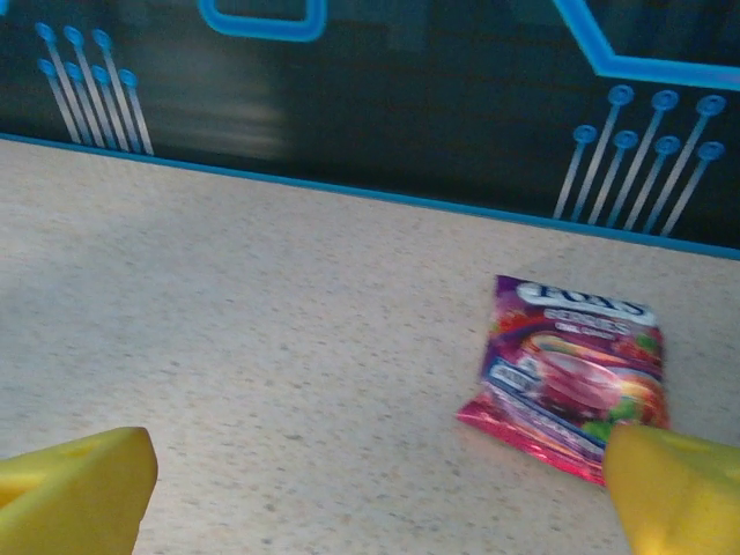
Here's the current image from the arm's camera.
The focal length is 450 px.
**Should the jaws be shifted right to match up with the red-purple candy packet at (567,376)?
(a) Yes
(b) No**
(a) Yes

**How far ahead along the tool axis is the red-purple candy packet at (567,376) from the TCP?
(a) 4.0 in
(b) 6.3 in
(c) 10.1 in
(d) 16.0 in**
(b) 6.3 in

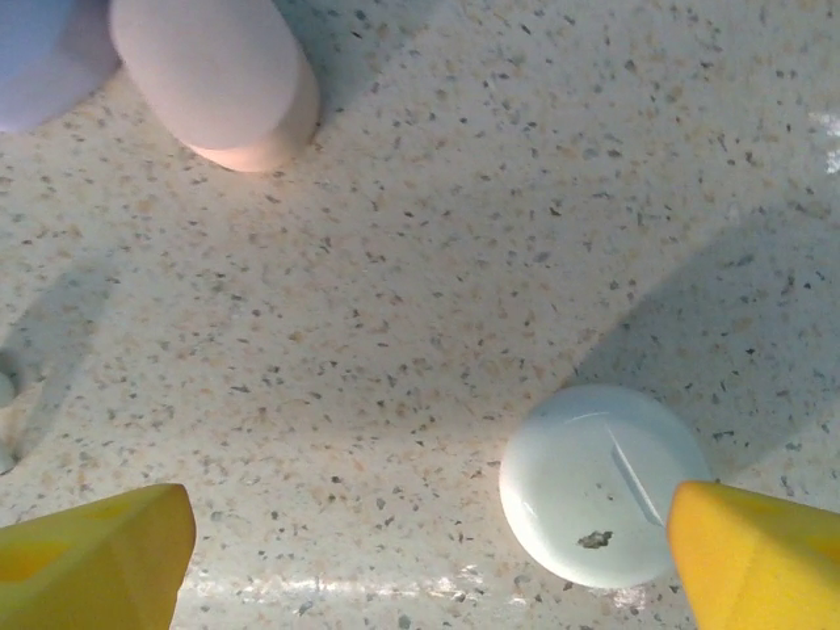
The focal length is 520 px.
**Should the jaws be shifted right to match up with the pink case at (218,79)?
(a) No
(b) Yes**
(a) No

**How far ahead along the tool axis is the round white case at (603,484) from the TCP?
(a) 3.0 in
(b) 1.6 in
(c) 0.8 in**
(c) 0.8 in

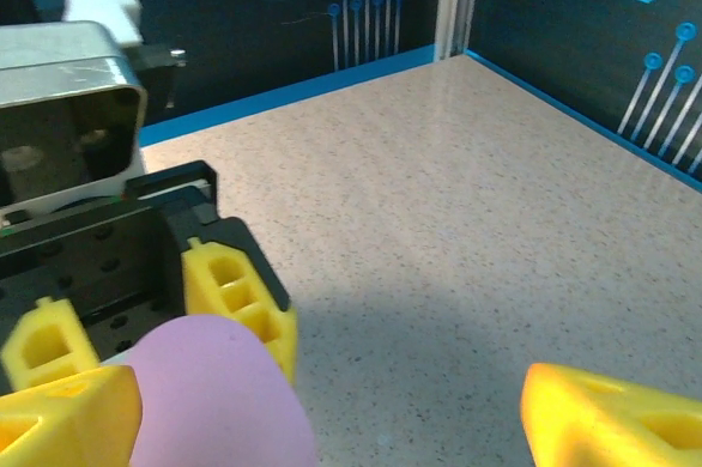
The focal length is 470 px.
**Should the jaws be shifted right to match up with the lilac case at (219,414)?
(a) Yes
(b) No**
(b) No

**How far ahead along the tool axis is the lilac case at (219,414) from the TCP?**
0.3 in

